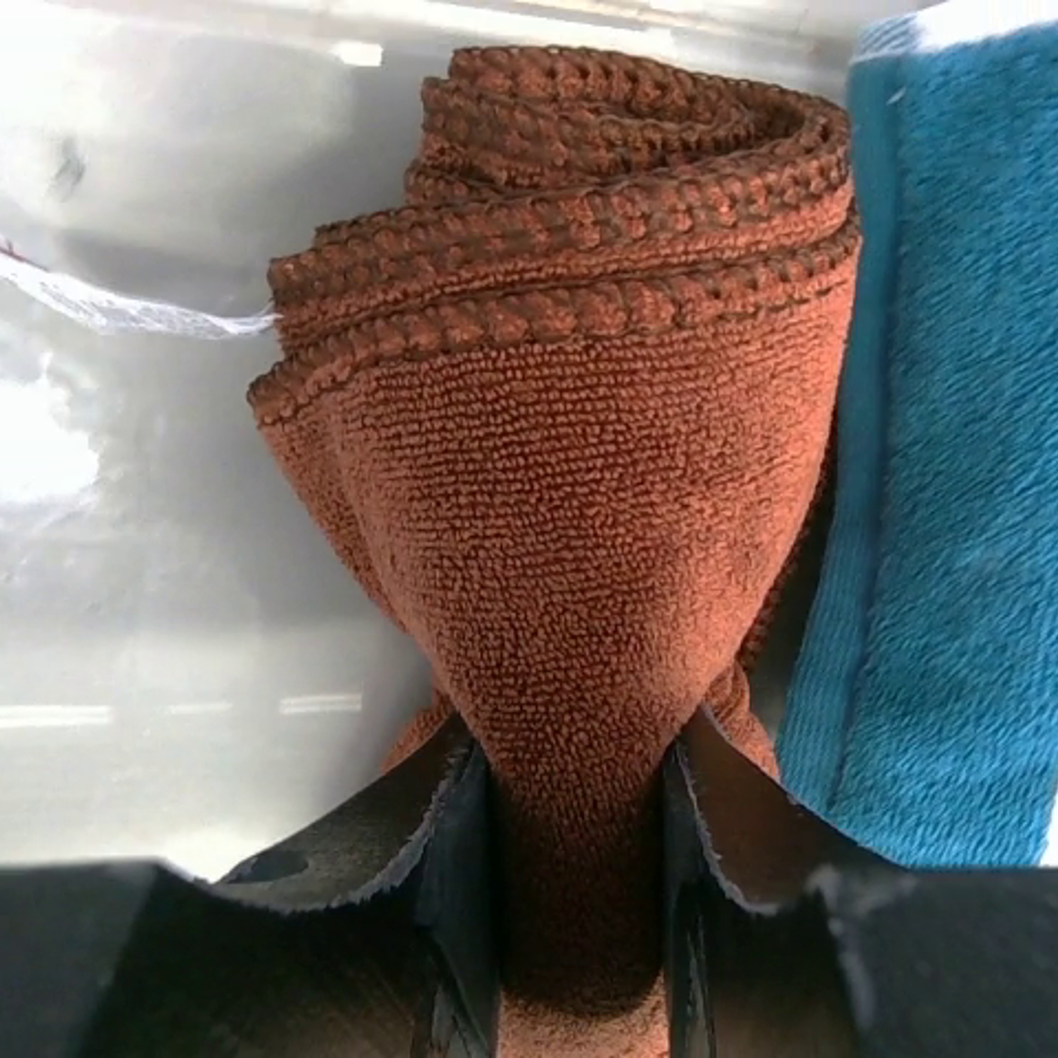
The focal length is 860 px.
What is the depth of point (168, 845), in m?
0.164
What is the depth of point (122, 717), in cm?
14.8
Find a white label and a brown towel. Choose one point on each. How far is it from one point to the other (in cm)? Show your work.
White label: at (104, 309), depth: about 11.9 cm
Brown towel: at (545, 406), depth: about 9.1 cm
Gap in the image plane: about 6.8 cm
Depth gap = 11.9 - 9.1 = 2.8 cm
Straight-line distance = sqrt(gap in the image plane^2 + depth gap^2) = sqrt(6.8^2 + 2.8^2) = 7.4 cm
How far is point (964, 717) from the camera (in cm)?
14.7
